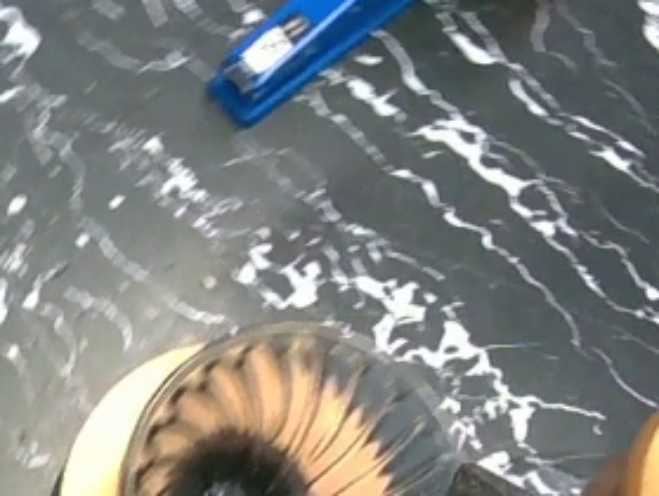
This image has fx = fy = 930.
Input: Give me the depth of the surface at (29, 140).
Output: 453mm
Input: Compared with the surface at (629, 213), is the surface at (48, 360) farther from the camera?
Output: no
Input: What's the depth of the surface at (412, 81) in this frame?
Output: 537mm
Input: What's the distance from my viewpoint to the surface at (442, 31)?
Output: 555mm
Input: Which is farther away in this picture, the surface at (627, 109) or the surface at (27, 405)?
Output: the surface at (627, 109)
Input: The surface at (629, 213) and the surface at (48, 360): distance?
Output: 331mm
